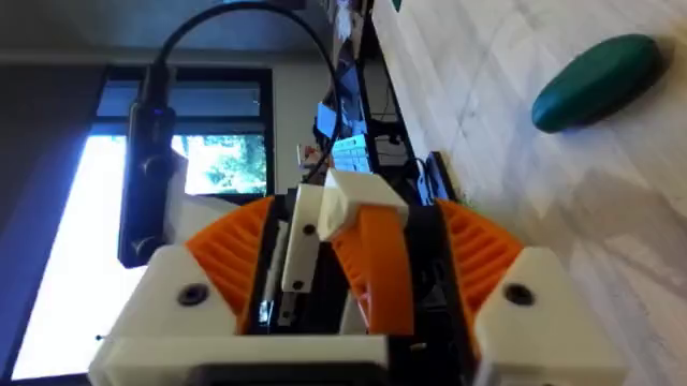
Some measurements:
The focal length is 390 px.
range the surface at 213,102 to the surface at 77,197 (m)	1.38
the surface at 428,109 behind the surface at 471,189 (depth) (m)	0.13
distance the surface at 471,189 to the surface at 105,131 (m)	3.61
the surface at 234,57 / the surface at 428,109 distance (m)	3.70
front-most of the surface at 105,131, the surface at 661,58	surface at 661,58
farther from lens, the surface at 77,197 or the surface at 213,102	surface at 213,102
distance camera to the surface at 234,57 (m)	3.85
